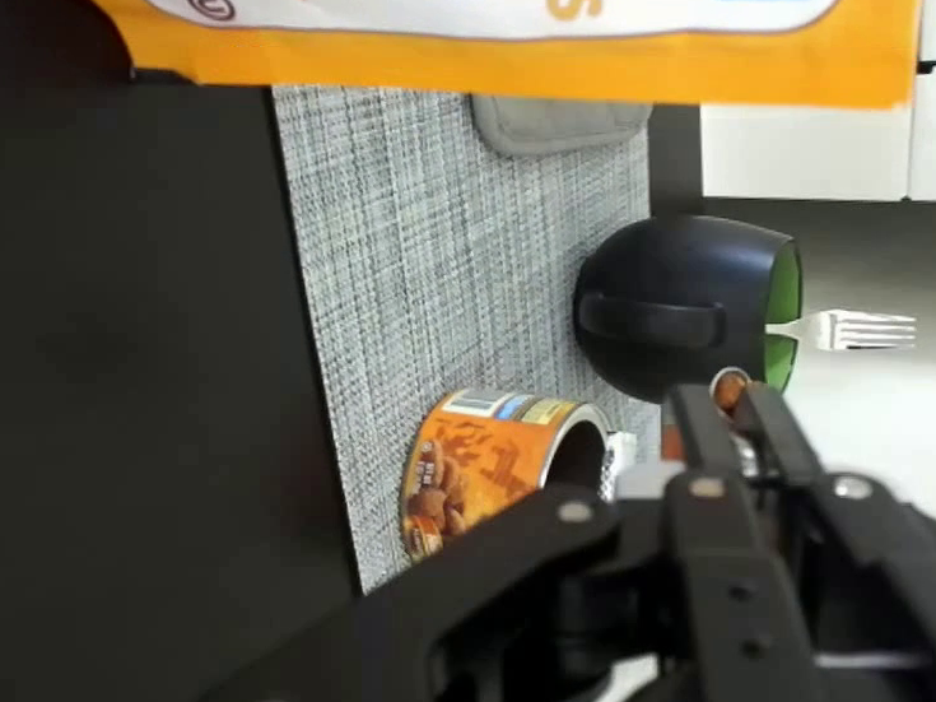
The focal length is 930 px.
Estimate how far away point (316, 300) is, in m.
0.32
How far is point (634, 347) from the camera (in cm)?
46.6
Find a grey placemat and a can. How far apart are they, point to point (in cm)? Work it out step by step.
Grey placemat: at (446, 229), depth ≈ 38.6 cm
Can: at (508, 442), depth ≈ 36.2 cm
Gap across the image ≈ 9.0 cm
Depth gap = 38.6 - 36.2 = 2.4 cm
Distance = √(gap across the image² + depth gap²) = √(9.0² + 2.4²) = 9.3 cm
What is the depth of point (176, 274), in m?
0.26
